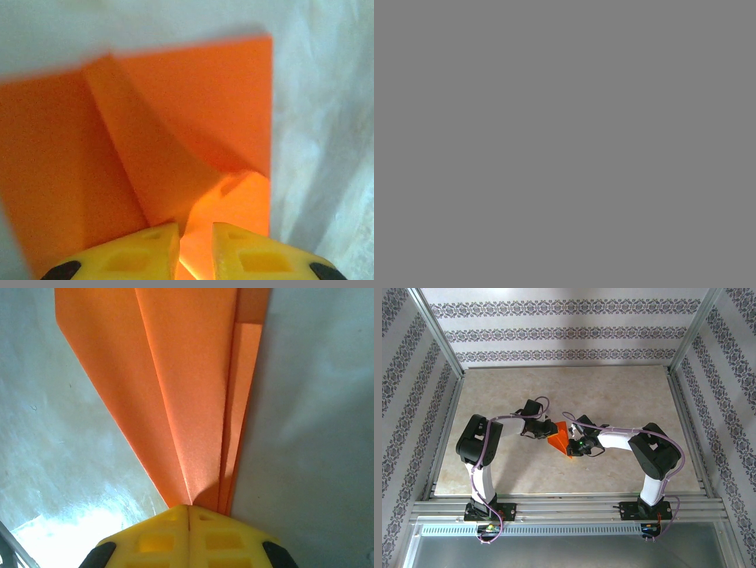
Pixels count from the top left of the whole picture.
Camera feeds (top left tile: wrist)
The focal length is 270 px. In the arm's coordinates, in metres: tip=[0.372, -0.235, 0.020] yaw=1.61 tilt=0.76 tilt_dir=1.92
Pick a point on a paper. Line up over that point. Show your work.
Paper: at (182, 128)
Going straight down, the gripper lands at: (186, 230)
Gap right in the image: about -0.002 m
Gap up in the image: about 0.038 m
Image right, in the arm's axes = (cos(yaw), sin(yaw)) = (cos(1.61), sin(1.61)) = (-0.039, 0.999)
Image up, in the arm's axes = (-sin(yaw), cos(yaw)) = (-0.999, -0.039)
Move = gap right * image right + gap up * image up = -0.002 * (-0.039, 0.999) + 0.038 * (-0.999, -0.039) = (-0.038, -0.003) m
Goal = tip + move = (0.372, -0.235) + (-0.038, -0.003) = (0.334, -0.238) m
Length of the move = sqrt((-0.038)^2 + (-0.003)^2) = 0.038 m
Lined up before moving (within 0.02 m)? 0.038 >= 0.02, so no
